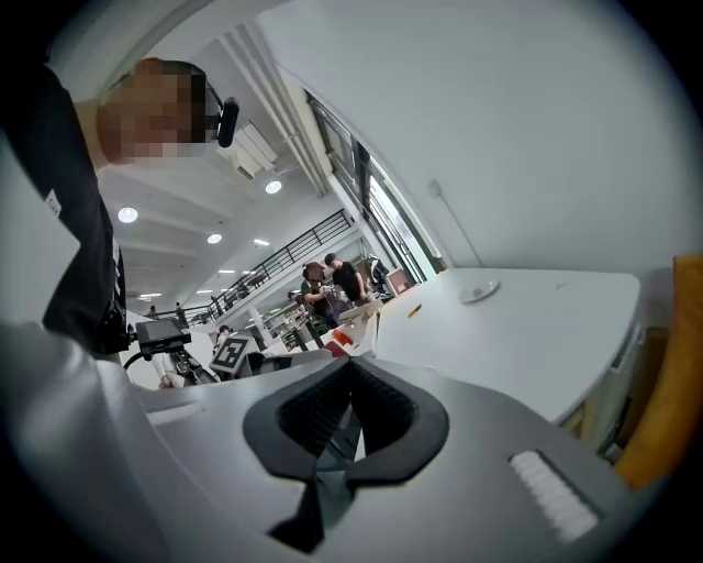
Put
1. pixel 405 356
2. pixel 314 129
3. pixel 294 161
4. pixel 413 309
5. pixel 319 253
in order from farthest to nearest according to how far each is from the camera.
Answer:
pixel 319 253 > pixel 294 161 > pixel 314 129 > pixel 413 309 > pixel 405 356

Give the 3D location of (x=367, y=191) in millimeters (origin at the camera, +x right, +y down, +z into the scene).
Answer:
(240, -1500, 2797)

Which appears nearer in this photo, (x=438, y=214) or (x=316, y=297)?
(x=438, y=214)

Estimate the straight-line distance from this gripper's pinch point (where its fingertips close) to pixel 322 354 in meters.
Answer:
0.14

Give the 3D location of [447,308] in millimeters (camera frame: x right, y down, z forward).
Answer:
(338, 120, 550)

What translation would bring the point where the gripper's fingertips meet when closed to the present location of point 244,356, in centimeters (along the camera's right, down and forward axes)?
(-15.0, 6.3, 9.2)

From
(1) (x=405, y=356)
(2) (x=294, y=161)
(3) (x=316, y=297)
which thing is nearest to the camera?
(1) (x=405, y=356)

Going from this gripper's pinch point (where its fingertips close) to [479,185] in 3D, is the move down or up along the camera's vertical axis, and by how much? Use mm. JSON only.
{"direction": "up", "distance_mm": 421}

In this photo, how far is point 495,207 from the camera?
517 mm

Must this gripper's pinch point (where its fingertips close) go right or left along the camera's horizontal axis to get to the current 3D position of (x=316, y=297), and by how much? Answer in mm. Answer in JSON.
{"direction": "left", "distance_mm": 493}

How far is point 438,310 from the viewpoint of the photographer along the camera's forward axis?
0.58m

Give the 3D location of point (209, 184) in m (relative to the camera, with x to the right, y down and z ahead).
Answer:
(-3.688, -2.325, 3.112)

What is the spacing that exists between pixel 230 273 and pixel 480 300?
667.2cm

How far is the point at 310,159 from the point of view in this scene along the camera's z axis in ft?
12.03

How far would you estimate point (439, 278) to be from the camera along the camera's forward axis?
1.00m

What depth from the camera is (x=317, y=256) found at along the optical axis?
5.14 metres

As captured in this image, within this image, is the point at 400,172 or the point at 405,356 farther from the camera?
the point at 400,172

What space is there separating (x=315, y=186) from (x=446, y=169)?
4924 millimetres

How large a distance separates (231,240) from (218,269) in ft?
3.96

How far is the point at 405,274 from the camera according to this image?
3.66 metres

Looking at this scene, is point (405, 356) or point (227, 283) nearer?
point (405, 356)

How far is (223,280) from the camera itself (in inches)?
200.81

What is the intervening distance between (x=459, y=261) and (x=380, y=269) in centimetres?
320.9

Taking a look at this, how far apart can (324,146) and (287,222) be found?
264.6cm

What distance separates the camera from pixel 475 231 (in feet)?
2.36

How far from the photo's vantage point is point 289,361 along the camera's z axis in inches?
8.63

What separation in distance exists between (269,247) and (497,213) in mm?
5847
